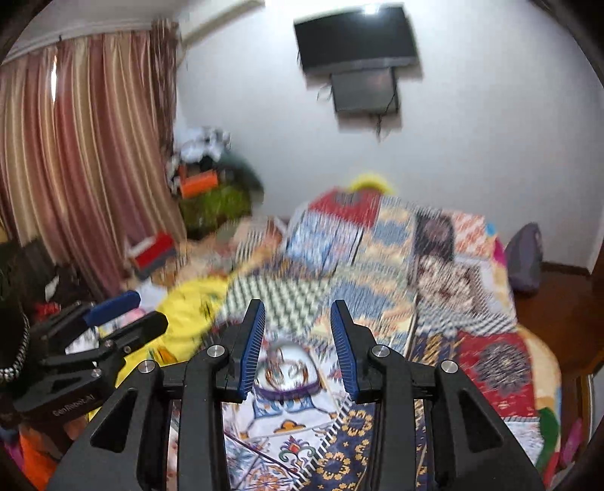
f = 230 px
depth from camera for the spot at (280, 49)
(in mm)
1167 mm.
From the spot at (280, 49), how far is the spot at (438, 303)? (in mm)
1718 mm.
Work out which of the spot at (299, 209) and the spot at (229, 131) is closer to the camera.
The spot at (299, 209).
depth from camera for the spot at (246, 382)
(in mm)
68 mm.
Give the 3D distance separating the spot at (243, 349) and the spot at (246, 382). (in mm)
13 mm.
